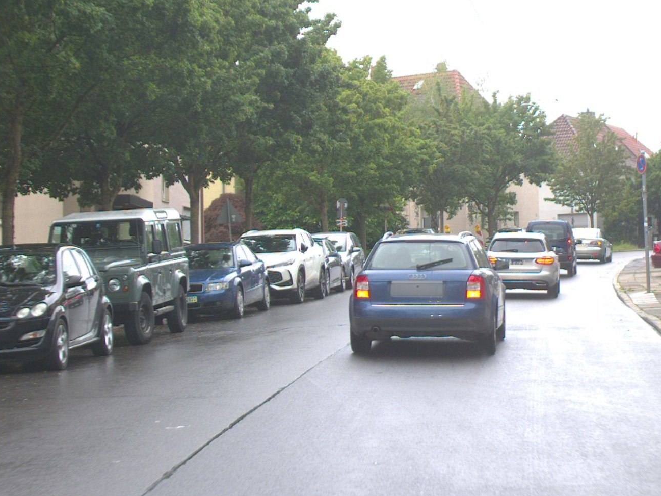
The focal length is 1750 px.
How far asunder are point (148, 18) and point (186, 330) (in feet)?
16.5

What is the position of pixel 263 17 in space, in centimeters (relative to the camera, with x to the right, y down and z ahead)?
(-137, -473, 3600)

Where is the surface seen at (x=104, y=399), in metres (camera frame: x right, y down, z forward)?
(-2.11, 1.40, 16.32)

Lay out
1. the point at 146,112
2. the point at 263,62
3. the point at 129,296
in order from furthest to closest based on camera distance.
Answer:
the point at 263,62 → the point at 146,112 → the point at 129,296

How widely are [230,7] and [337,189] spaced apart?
34.2 meters

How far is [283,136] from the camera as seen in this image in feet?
135

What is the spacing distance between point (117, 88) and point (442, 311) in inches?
448

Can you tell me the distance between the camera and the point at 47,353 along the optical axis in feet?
65.1

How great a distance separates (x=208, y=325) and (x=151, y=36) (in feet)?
16.6

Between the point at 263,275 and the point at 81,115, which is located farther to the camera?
the point at 263,275

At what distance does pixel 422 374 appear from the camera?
18.0 m

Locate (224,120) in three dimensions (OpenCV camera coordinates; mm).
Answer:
(-2150, -2566, 35388)

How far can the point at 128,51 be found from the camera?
2760 centimetres

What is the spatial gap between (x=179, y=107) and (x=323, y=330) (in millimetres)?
8549

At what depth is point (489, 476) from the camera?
35.1 feet

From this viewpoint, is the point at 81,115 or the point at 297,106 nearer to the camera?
the point at 81,115

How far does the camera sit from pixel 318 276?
1532 inches

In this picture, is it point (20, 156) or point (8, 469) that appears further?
point (20, 156)

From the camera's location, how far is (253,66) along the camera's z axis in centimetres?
4120

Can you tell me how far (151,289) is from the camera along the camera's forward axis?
973 inches

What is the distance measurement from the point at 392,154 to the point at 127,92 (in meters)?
31.6

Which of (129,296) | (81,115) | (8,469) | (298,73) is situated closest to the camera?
(8,469)

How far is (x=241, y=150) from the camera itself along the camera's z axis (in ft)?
140
